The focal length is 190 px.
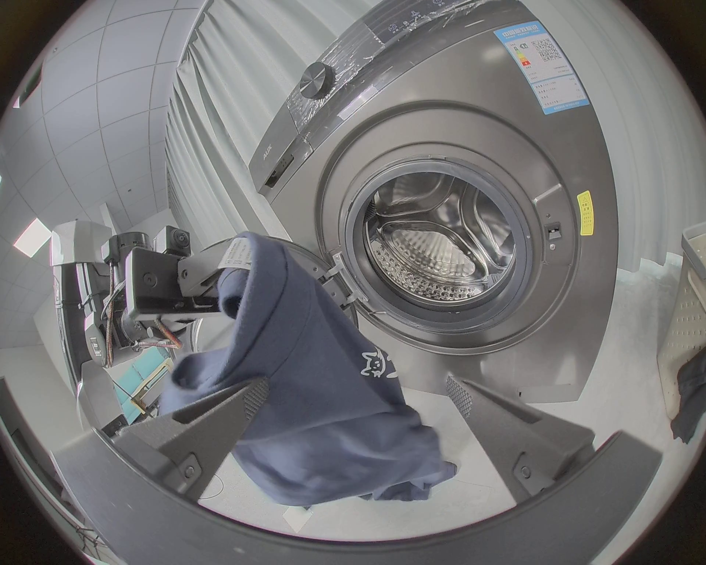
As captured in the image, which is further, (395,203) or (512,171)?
(395,203)

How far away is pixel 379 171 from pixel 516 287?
10.93 inches

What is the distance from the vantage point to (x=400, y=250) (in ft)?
2.215

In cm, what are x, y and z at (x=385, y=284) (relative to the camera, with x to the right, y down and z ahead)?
(7.8, 0.7, 46.6)

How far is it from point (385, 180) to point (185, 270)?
0.274 meters

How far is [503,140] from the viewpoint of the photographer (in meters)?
0.156

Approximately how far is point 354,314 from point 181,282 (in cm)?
37.8

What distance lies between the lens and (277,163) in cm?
33.8

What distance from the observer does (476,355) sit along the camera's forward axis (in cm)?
35.7

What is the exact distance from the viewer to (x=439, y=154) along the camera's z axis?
0.695ft

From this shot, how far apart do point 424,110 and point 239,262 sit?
27.1 centimetres

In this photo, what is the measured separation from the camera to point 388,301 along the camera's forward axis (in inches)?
17.23

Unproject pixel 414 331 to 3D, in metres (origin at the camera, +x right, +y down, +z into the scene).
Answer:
(0.143, 0.119, 0.434)

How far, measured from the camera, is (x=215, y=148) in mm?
1062

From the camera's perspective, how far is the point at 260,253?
0.100 metres

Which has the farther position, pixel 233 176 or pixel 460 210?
pixel 233 176

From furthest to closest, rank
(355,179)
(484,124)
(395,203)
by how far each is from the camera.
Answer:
(395,203) > (355,179) > (484,124)

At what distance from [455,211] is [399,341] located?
39.3 centimetres

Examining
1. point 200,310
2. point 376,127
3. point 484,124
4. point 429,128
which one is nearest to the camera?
point 200,310

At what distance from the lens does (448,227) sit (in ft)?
1.735

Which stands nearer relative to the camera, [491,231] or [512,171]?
[512,171]

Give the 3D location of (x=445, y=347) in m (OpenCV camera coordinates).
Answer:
(0.209, 0.152, 0.400)

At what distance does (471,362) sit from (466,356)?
0.082ft
